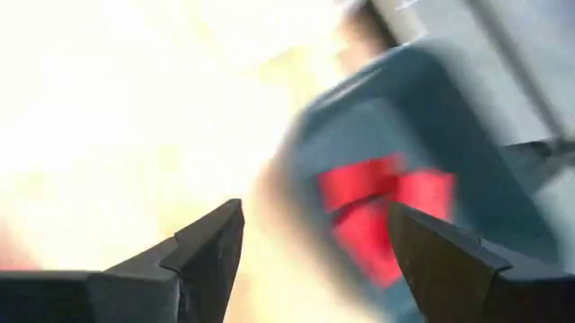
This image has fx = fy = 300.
How far does the hand have to reach forward to get level with the teal bin near [467, 117]? Use inches. No need to be exact.
=> 5
how far should the hand go to the side and up or down to be in front of the teal bin near [467, 117]
Use inches. No need to be exact. Positive means right and up.
=> 5, 0
